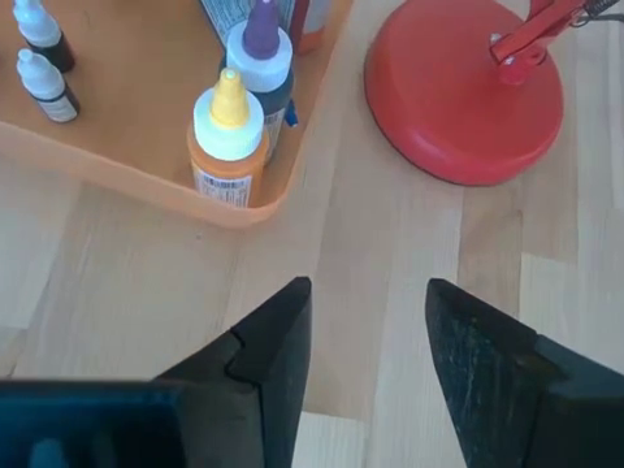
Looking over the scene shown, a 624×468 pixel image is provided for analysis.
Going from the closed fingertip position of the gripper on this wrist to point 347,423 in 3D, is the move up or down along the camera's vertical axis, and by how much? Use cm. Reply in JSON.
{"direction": "down", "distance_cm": 8.8}

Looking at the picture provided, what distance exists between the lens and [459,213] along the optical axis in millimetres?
286

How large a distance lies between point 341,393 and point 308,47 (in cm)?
22.3

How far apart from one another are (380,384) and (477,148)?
0.16 meters

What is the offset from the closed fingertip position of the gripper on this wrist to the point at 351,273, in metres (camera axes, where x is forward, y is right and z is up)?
(0.151, 0.010, -0.006)

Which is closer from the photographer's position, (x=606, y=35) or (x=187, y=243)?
(x=187, y=243)

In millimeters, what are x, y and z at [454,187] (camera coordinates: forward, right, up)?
(291, 100, 32)

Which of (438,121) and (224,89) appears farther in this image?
(438,121)

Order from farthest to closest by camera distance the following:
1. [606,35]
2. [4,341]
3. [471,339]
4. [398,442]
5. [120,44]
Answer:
[606,35], [120,44], [398,442], [4,341], [471,339]

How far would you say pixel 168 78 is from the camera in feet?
0.88

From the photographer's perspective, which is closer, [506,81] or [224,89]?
[224,89]

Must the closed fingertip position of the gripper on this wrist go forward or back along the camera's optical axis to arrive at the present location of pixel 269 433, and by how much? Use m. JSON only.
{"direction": "back", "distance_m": 0.042}

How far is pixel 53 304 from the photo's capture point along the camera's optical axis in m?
0.22

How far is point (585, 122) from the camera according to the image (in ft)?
1.09

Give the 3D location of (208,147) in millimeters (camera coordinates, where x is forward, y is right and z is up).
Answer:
(167, -40, 34)

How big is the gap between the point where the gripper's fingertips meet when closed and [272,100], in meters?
0.11

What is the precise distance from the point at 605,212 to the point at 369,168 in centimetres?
19.1

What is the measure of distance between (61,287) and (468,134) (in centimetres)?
25.7

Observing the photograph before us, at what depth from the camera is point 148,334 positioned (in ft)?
0.75

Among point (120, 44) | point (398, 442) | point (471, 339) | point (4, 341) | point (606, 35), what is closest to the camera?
point (471, 339)

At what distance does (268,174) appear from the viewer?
0.27 meters

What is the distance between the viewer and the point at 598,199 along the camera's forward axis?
0.32 meters

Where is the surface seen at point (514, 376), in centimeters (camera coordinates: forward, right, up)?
(6.3, 3.1, -2.2)

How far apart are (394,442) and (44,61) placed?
27.4 centimetres

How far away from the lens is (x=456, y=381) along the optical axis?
0.09 meters

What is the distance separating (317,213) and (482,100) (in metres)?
0.14

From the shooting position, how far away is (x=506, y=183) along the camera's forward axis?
301 mm
